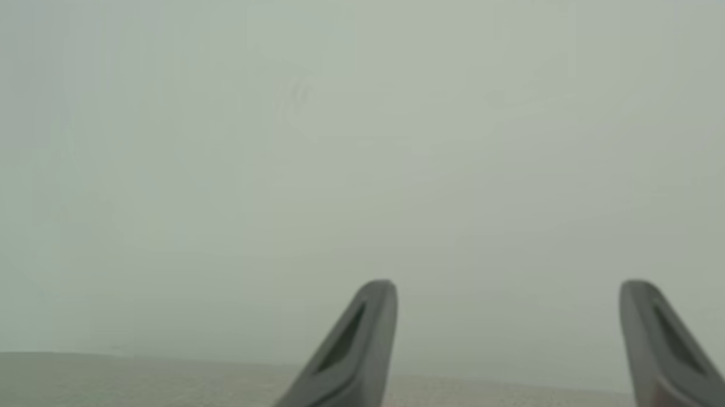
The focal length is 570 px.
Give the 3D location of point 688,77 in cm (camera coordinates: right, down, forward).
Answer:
(31.8, -12.9, 51.6)

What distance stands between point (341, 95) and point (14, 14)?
0.449 metres

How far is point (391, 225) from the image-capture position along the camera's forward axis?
67.3 centimetres

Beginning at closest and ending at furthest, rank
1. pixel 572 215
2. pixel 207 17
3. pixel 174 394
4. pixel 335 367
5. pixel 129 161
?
pixel 335 367 → pixel 174 394 → pixel 572 215 → pixel 207 17 → pixel 129 161

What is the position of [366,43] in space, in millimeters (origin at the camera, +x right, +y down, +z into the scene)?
(7, -173, 648)

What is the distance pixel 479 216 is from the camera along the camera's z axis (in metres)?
0.627

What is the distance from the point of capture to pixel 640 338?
0.270 feet

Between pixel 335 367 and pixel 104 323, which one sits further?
pixel 104 323

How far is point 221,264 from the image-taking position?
780 millimetres

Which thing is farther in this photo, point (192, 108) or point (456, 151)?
point (192, 108)

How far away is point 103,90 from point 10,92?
0.488 ft

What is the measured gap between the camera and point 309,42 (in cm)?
67.5

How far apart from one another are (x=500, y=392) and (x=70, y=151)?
0.658 metres

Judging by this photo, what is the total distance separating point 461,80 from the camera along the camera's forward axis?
2.006 ft

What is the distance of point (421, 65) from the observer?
0.627 meters

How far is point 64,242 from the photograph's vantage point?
88.0cm

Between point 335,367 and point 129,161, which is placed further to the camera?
point 129,161

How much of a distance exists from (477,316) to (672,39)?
36.5 cm

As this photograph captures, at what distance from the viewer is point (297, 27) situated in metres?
0.678

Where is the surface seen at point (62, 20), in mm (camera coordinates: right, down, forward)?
(-355, -220, 803)

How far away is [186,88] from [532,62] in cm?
41.4

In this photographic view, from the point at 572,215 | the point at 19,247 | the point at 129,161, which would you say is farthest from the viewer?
the point at 19,247

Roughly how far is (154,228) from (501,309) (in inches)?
18.33
